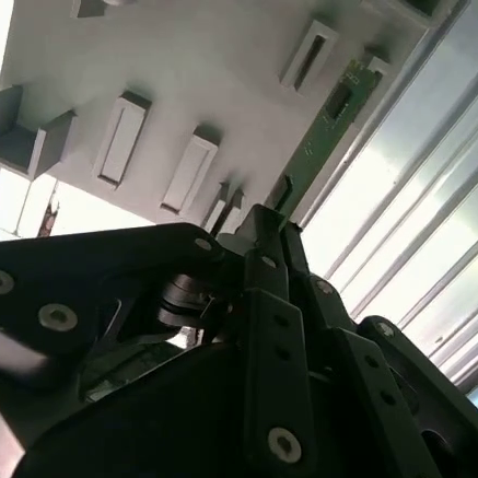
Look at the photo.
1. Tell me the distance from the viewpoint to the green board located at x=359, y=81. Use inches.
6.2 inches
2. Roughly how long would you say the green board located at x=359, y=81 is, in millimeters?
61 millimeters
